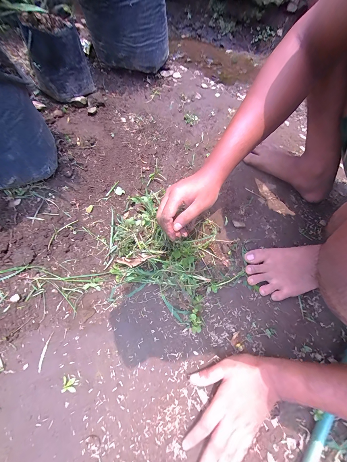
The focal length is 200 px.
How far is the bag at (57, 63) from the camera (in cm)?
54.6
